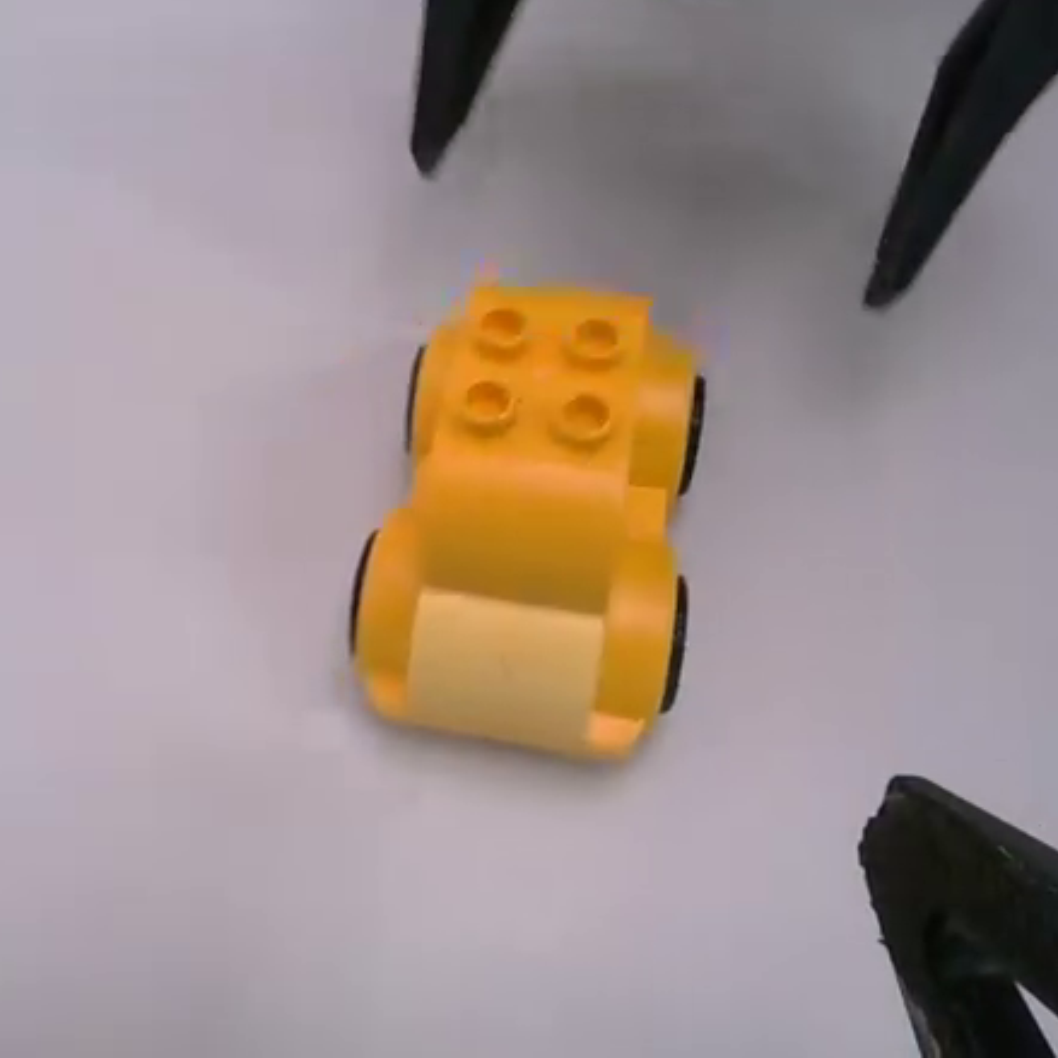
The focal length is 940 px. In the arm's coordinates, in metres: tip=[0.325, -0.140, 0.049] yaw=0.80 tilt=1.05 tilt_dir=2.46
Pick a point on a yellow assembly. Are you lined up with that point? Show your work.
Yellow assembly: pixel (519, 598)
Going straight down, the gripper lands at: (480, 947)
Offset right in the picture ~ 0.011 m
Offset up in the picture ~ 0.049 m
Picture right, in the arm's axes = (cos(yaw), sin(yaw)) = (cos(0.80), sin(0.80)) = (0.697, 0.717)
Picture up, in the arm's axes = (-sin(yaw), cos(yaw)) = (-0.717, 0.697)
Move = offset right * picture right + offset up * picture up = 0.011 * (0.697, 0.717) + 0.049 * (-0.717, 0.697) = (-0.027, 0.042) m
Goal = tip + move = (0.325, -0.140) + (-0.027, 0.042) = (0.298, -0.098) m
Distance to move = sqrt((-0.027)**2 + 0.042**2) = 0.050 m
Lined up (within 0.02 m)? 0.050 >= 0.02, so no
